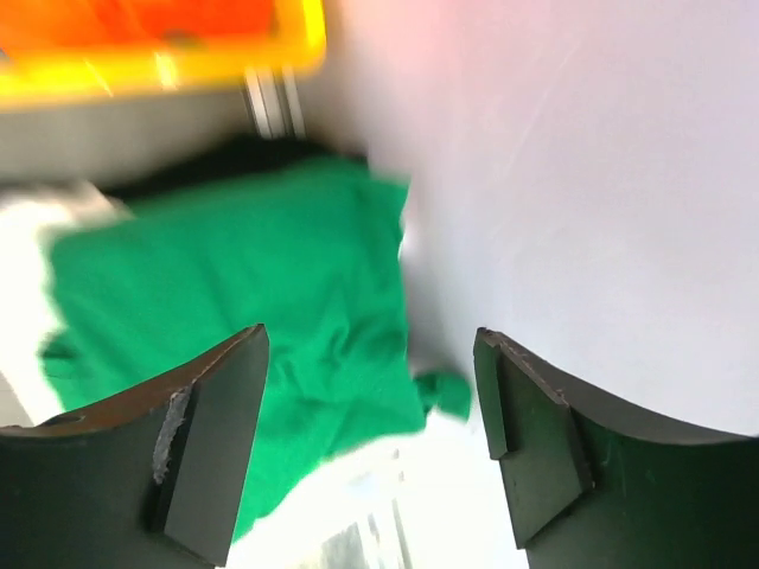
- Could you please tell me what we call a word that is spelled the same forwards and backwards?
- Such a word is called a palindrome.
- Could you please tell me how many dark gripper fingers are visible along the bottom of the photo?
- There are two dark gripper fingers visible.
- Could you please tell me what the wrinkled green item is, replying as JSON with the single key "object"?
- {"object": "piece of fabric"}
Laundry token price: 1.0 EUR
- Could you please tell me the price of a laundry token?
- A laundry token costs 1.0 EUR.
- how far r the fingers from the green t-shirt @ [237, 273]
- 12 centimeters.
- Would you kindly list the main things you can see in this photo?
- I can see a piece of green fabric, an orange object with a yellow rim, a pale wall-like surface and dark gripper fingers.
